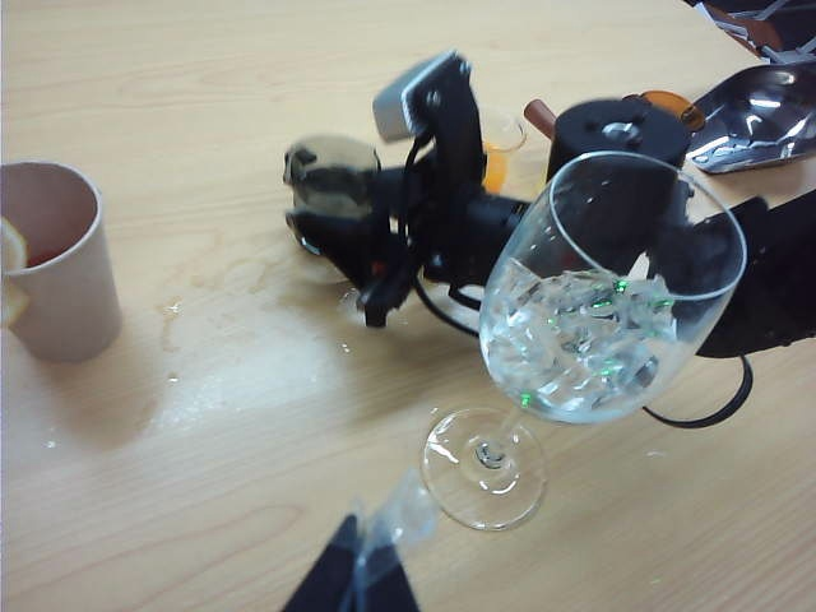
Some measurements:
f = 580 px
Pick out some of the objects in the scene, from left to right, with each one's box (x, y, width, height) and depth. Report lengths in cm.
lemon slice: [0, 218, 29, 110]; 25.9 cm
paper cup: [0, 162, 121, 199]; 29.7 cm
ice cube: [486, 337, 76, 60]; 21.9 cm
ice cube: [537, 363, 70, 49]; 21.3 cm
metal scoop: [687, 62, 129, 111]; 59.0 cm

